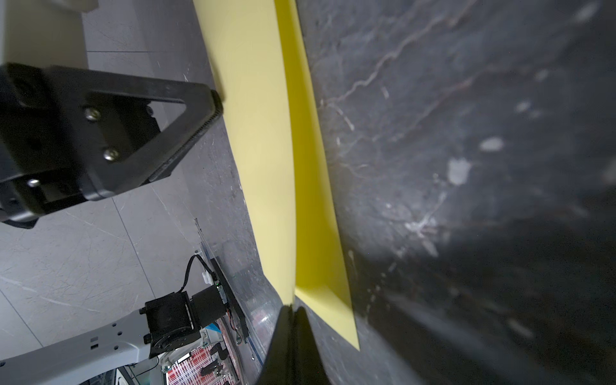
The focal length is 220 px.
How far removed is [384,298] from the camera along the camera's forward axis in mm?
76

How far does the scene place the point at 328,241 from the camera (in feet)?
0.306

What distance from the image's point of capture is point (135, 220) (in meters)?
0.611

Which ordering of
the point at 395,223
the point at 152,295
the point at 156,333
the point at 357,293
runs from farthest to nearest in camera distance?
the point at 152,295, the point at 156,333, the point at 357,293, the point at 395,223

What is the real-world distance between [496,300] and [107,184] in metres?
0.170

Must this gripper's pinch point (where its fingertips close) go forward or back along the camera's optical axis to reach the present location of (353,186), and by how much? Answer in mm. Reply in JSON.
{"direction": "back", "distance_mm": 21}

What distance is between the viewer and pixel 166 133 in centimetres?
12.6

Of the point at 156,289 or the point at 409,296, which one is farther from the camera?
the point at 156,289

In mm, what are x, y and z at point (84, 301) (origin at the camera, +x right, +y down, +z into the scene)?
(-572, 276, 585)

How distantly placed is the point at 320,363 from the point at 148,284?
2.584ft

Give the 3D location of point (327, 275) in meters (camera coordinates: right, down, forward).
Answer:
(0.015, 0.036, 0.101)

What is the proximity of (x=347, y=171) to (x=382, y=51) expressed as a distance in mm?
33

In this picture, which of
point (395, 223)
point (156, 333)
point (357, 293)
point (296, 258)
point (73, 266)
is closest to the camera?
point (395, 223)

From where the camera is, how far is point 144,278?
0.654 metres

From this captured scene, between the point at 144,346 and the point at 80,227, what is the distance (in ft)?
1.327

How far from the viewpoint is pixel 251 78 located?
99 mm

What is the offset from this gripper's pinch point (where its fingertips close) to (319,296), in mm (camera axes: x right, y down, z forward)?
(13, 0, 19)

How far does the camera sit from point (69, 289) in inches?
22.10

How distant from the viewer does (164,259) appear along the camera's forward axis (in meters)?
0.674

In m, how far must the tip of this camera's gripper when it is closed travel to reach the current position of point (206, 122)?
0.117

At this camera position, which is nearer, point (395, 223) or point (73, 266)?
point (395, 223)

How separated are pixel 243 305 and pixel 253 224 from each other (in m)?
0.235

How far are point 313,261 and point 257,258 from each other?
0.346 ft

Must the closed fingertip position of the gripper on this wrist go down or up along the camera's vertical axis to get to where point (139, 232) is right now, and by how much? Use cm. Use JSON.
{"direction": "down", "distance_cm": 5.6}

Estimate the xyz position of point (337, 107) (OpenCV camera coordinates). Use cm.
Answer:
(1.3, -2.5, 6.8)

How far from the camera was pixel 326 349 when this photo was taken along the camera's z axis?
0.130 metres

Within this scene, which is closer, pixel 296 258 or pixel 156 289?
pixel 296 258
